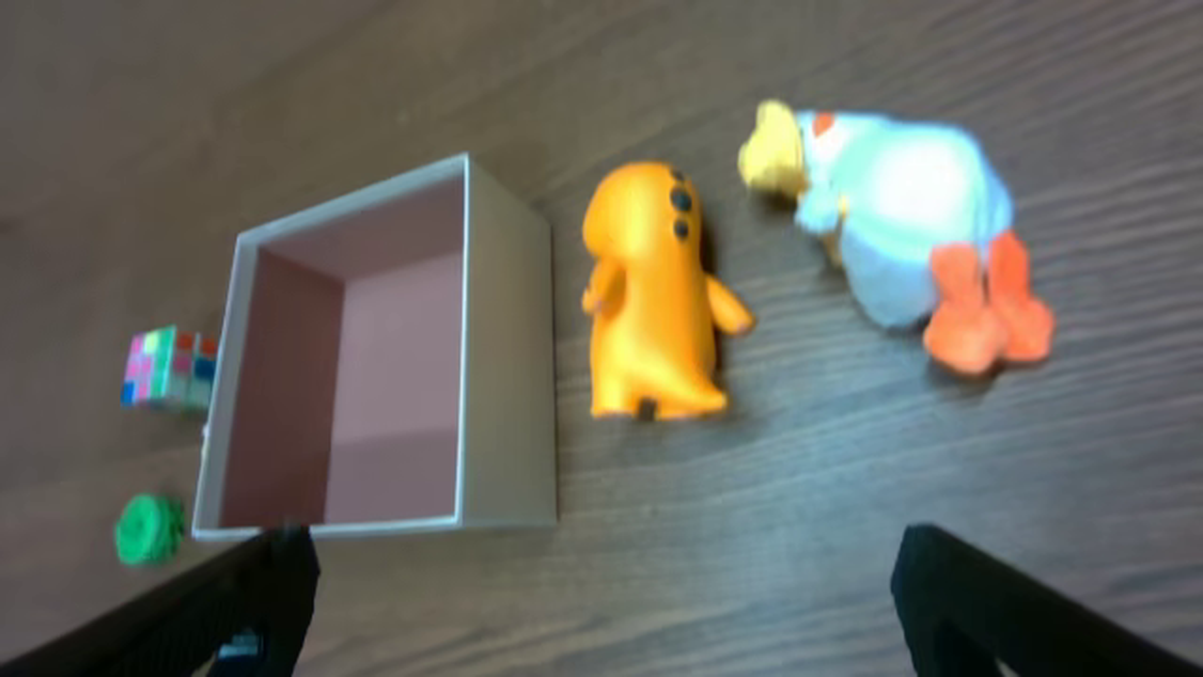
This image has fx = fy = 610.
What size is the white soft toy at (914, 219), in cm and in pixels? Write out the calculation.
True size ≈ 15.2 cm
Opposite edges: (815, 111), (1041, 358)
Apparent size = √((1041 - 815)² + (358 - 111)²) = 335 px
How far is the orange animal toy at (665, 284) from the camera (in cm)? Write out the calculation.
True size ≈ 13.1 cm
Opposite edges: (655, 163), (678, 417)
Apparent size = √((678 - 655)² + (417 - 163)²) = 255 px
Distance from the camera = focal length × true size / apparent size = 610 × 13.1 / 255 = 31.3 cm
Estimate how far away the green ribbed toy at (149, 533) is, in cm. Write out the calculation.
True size ≈ 5.2 cm
Opposite edges: (149, 495), (149, 563)
Apparent size = 563 - 495 = 68 px
Distance from the camera = focal length × true size / apparent size = 610 × 5.2 / 68 = 46.6 cm
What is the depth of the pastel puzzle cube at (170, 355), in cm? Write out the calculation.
True size ≈ 6.3 cm
Opposite edges: (166, 407), (173, 326)
Apparent size = √((173 - 166)² + (407 - 326)²) = 81 px
Distance from the camera = focal length × true size / apparent size = 610 × 6.3 / 81 = 47.4 cm
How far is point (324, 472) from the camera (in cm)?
43.1
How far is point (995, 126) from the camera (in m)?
0.304
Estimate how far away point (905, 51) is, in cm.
33.5
